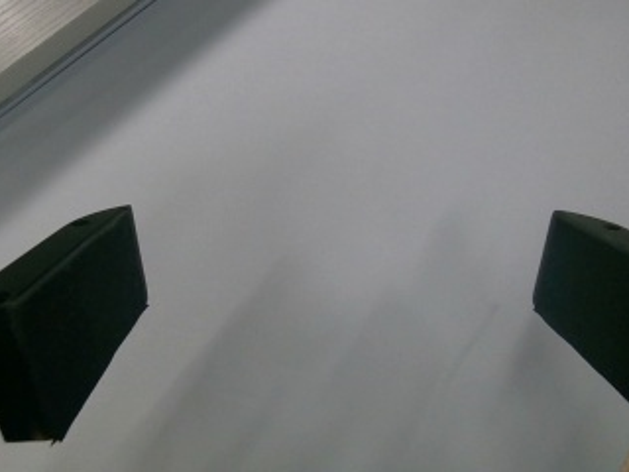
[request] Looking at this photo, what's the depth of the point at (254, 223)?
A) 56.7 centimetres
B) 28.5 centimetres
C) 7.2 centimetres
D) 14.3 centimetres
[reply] D
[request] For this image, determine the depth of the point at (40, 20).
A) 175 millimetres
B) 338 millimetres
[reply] A
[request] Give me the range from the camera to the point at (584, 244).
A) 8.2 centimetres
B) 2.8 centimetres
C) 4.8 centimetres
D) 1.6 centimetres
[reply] A
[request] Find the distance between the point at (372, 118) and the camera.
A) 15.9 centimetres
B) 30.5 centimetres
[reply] A
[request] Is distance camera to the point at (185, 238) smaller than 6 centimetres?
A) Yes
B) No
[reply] B
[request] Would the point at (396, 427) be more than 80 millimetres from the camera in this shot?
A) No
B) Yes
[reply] B
